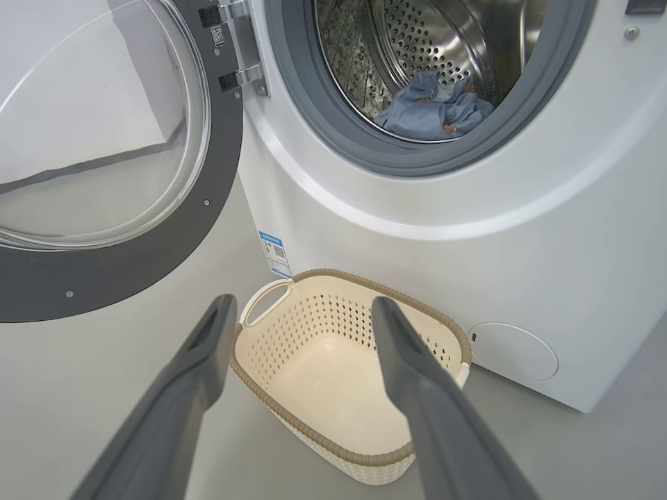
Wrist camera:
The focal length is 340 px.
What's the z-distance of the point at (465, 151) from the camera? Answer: I'd estimate 13.7in.
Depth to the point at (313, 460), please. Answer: The depth is 17.0in.
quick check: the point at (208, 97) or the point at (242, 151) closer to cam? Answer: The nearer one is the point at (208, 97).
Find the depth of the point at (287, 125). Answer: It's about 18.2in away.
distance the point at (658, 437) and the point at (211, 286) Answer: About 28.3in apart.
